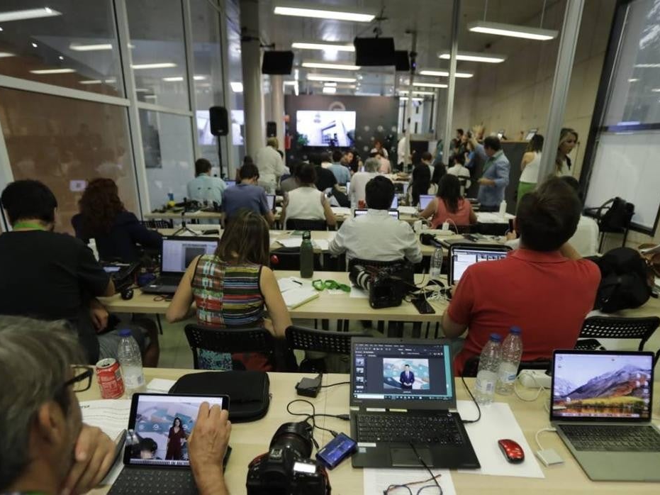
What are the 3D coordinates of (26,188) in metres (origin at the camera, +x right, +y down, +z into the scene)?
(-1.57, -0.30, 1.84)

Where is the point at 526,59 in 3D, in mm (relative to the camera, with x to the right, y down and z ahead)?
(4547, -4340, 8130)

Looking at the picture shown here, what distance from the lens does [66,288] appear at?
1.93m

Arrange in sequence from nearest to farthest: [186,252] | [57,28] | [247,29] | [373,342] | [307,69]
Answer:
1. [373,342]
2. [186,252]
3. [57,28]
4. [247,29]
5. [307,69]

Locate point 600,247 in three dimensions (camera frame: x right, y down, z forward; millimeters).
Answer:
(4277, 6, 5535)

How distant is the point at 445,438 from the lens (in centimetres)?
118

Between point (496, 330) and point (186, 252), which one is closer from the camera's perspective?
point (496, 330)

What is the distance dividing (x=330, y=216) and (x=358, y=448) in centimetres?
336

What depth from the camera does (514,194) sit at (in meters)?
7.72

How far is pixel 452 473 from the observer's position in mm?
1080

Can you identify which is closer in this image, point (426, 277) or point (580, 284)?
point (580, 284)

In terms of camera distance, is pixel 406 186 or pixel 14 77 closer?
pixel 14 77

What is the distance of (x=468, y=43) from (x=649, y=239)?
301 inches

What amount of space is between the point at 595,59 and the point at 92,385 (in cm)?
738

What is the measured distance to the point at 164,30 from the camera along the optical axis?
17.6ft

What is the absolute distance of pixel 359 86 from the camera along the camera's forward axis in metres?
16.8

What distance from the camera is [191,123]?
6383mm

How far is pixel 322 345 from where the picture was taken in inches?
67.6

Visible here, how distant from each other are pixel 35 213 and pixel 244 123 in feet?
24.7

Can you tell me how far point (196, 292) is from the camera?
71.7 inches

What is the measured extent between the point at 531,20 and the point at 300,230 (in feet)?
24.6

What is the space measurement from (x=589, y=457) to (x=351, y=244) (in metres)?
1.92

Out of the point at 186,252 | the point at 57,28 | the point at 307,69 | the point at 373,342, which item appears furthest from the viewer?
the point at 307,69
